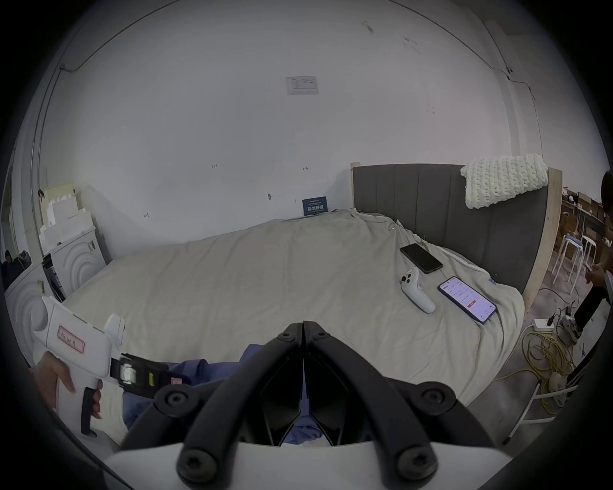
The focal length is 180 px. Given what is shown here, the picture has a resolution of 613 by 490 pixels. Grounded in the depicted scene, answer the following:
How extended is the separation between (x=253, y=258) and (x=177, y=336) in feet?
1.338

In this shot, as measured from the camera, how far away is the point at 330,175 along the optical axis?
4.039ft

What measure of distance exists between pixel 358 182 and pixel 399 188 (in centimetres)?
42.2

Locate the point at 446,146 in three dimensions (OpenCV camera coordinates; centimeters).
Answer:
(143.5, -101.6, 132.2)

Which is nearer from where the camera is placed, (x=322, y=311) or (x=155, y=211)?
(x=322, y=311)

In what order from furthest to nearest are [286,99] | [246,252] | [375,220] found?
[286,99] > [375,220] > [246,252]

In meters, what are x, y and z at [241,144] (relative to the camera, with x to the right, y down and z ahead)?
(-0.429, -0.663, 1.032)

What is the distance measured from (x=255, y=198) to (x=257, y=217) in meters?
0.132

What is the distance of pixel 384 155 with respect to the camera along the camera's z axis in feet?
4.110

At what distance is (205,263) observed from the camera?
699 millimetres

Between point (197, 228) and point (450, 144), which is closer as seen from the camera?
point (197, 228)

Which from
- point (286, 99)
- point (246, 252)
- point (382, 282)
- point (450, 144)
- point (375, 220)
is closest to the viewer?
point (382, 282)

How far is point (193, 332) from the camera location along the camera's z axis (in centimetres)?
35.0

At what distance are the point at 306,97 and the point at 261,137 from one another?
0.430m

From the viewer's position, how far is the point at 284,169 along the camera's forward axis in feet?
3.775

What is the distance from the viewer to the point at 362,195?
107.4 centimetres

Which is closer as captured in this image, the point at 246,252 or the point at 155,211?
the point at 246,252

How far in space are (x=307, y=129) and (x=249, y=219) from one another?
0.749 meters

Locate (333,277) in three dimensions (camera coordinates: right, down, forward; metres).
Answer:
(0.075, 0.090, 0.506)

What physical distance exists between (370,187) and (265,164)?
687 millimetres

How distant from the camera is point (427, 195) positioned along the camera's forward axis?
1.795 ft

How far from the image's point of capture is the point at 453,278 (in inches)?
15.32

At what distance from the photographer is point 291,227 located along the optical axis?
990 millimetres
